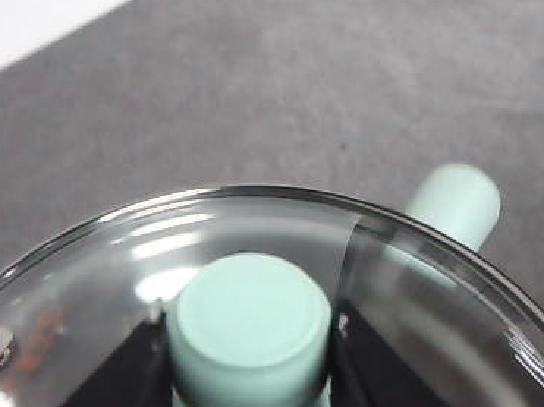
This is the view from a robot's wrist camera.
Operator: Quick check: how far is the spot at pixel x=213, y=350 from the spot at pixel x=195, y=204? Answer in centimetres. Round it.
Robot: Just about 10cm.
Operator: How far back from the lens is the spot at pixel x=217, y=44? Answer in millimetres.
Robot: Around 592mm.
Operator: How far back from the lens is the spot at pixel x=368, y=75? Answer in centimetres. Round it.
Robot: That's 55cm.
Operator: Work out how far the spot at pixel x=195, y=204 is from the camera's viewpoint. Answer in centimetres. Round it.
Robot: 20cm.
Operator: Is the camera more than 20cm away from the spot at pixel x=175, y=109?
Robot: yes
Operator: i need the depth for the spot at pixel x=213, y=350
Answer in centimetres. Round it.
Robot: About 11cm.
